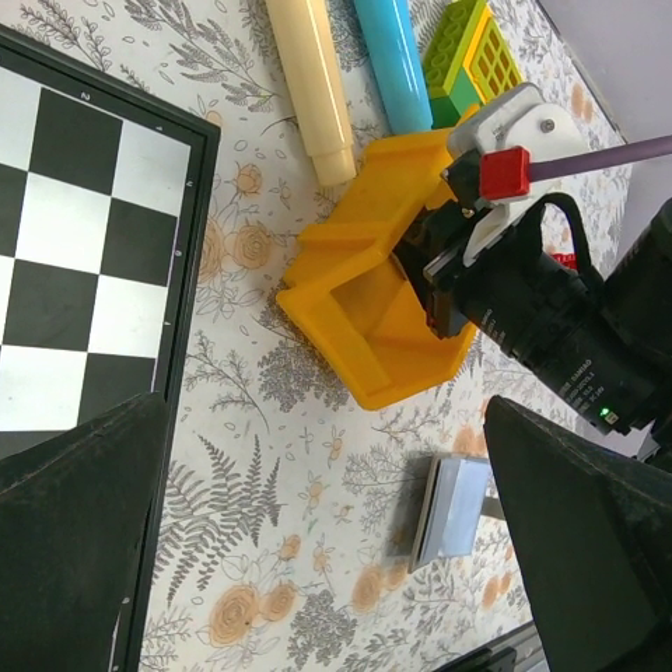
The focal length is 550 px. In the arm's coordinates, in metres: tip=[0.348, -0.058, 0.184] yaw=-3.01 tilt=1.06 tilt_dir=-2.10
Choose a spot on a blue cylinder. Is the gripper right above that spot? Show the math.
Blue cylinder: pixel (387, 27)
Where the gripper would land: (86, 353)
Offset right in the picture ≈ 0.197 m
Offset up in the picture ≈ 0.198 m
Picture right, in the arm's axes = (cos(yaw), sin(yaw)) = (cos(-3.01), sin(-3.01)) = (-0.991, -0.131)
Picture up, in the arm's axes = (-sin(yaw), cos(yaw)) = (0.131, -0.991)
Move = offset right × picture right + offset up × picture up = 0.197 × (-0.991, -0.131) + 0.198 × (0.131, -0.991) = (-0.169, -0.222) m
Target = tip + move = (0.348, -0.058) + (-0.169, -0.222) = (0.179, -0.280) m
Length of the move = √((-0.169)² + (-0.222)²) = 0.279 m
Lined up (within 0.02 m)? 0.279 ≥ 0.02, so no
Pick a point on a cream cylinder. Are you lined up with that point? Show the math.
Cream cylinder: pixel (300, 21)
Where the gripper would land: (86, 353)
Offset right in the picture ≈ 0.120 m
Offset up in the picture ≈ 0.177 m
Picture right, in the arm's axes = (cos(yaw), sin(yaw)) = (cos(-3.01), sin(-3.01)) = (-0.991, -0.131)
Picture up, in the arm's axes = (-sin(yaw), cos(yaw)) = (0.131, -0.991)
Move = offset right × picture right + offset up × picture up = 0.120 × (-0.991, -0.131) + 0.177 × (0.131, -0.991) = (-0.096, -0.191) m
Target = tip + move = (0.348, -0.058) + (-0.096, -0.191) = (0.252, -0.249) m
Length of the move = √((-0.096)² + (-0.191)²) = 0.214 m
Lined up (within 0.02 m)? 0.214 ≥ 0.02, so no
